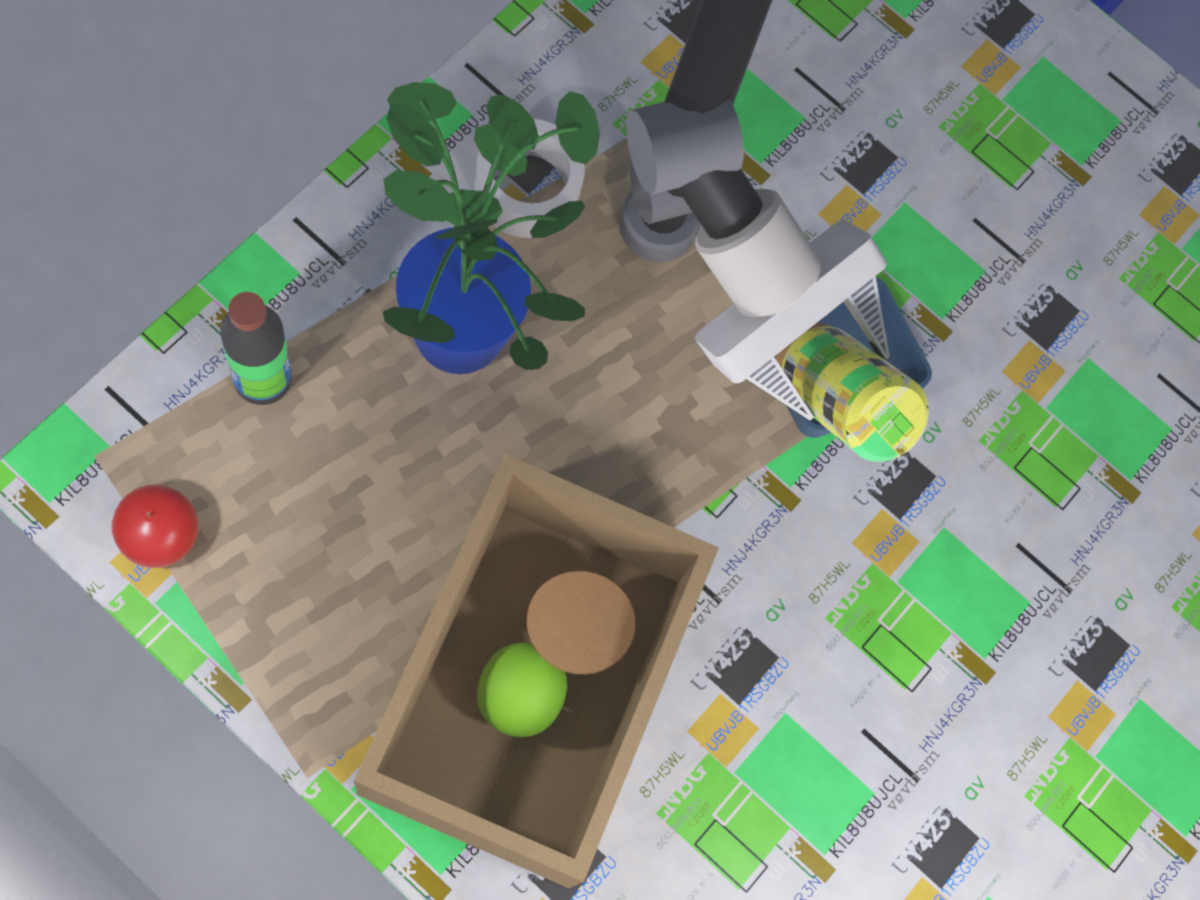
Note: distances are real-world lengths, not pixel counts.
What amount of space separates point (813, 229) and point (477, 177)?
0.340 m

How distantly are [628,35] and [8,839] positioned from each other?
0.966 m

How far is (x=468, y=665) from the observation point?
1459mm

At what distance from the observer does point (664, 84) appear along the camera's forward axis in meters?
1.661

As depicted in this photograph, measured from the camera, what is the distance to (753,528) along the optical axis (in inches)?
60.31

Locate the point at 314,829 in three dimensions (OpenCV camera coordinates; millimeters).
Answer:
(-381, 506, 2182)

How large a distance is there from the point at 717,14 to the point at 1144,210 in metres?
0.761

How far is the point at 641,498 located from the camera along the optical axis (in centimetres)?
152.7

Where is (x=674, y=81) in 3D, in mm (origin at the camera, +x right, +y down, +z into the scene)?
(51, -251, 1113)

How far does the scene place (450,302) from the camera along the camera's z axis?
4.746 ft

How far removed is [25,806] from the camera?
1736 mm

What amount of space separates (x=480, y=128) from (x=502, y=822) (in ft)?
1.957

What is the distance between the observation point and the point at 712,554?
1.394 m

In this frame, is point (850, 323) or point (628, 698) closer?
point (628, 698)

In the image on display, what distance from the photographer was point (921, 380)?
62.54 inches

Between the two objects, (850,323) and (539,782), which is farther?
(850,323)

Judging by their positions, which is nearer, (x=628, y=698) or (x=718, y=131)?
(x=718, y=131)
